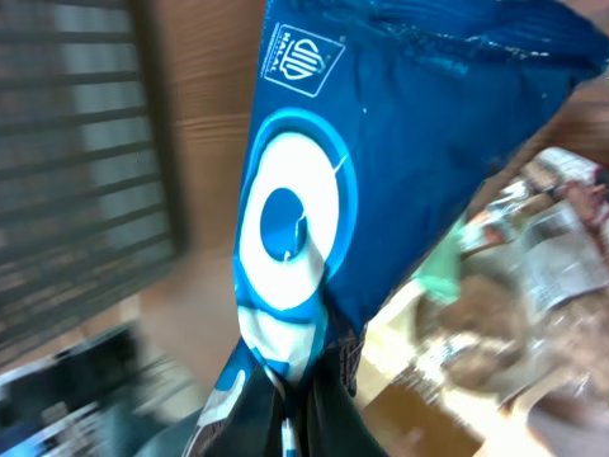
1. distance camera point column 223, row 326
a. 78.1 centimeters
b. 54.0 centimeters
b
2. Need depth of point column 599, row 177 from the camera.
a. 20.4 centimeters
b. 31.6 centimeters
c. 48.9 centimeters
a
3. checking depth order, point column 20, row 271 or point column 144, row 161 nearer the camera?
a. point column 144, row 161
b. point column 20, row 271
b
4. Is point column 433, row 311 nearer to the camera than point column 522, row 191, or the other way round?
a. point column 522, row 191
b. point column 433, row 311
a
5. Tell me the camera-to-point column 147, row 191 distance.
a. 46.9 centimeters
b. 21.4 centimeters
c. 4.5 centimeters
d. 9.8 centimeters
a
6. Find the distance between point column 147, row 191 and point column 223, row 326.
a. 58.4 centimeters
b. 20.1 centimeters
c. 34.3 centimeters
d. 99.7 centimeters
b
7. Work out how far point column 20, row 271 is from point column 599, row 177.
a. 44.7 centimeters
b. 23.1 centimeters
a
